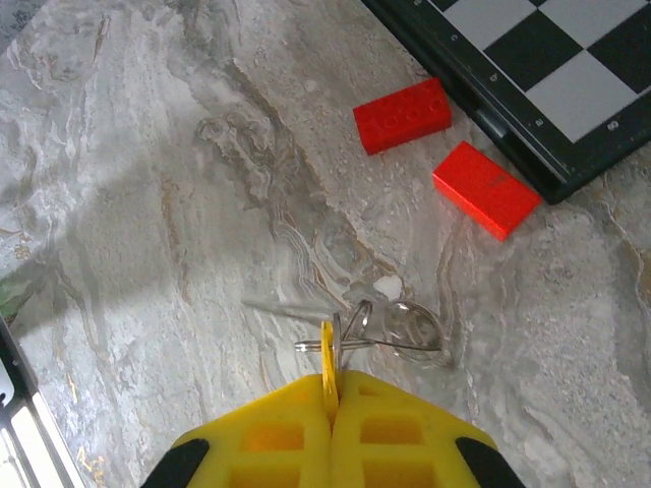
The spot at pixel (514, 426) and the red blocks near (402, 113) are 21.3 centimeters apart.
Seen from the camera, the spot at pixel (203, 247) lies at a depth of 33.0 centimeters.
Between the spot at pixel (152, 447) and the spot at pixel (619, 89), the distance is 39.7 centimeters.
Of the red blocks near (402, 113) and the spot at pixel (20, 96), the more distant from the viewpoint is the spot at pixel (20, 96).
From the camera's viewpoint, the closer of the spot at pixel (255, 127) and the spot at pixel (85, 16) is the spot at pixel (255, 127).
